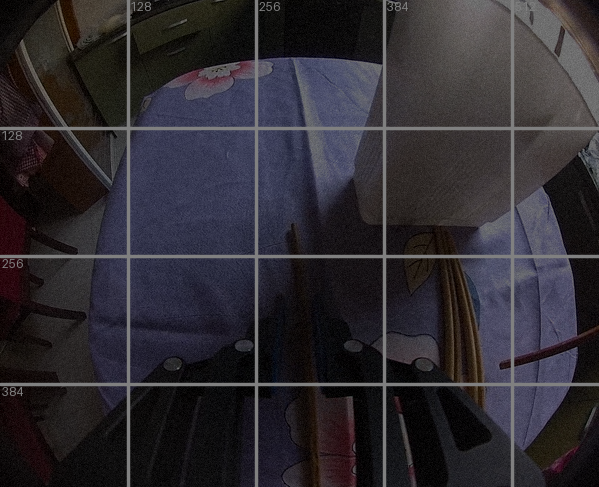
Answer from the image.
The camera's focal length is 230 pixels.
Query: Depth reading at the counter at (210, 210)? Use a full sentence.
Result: The distance from the camera to the counter at (210, 210) is 0.159m.
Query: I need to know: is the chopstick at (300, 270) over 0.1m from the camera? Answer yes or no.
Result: Yes.
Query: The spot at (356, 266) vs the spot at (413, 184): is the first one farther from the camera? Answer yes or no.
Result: Yes.
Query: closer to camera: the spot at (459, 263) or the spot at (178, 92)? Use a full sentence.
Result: Comparing the spot at (459, 263) with the spot at (178, 92), the nearer to the camera is the spot at (459, 263).
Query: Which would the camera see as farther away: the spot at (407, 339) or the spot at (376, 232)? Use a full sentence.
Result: Of the pair the spot at (407, 339) and the spot at (376, 232), the one farther out is the spot at (376, 232).
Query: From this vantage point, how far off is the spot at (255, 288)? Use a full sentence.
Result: The spot at (255, 288) has a depth from the camera of 0.140m.
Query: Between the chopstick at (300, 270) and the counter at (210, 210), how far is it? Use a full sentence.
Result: The counter at (210, 210) and the chopstick at (300, 270) sit about 0.078m from each other.
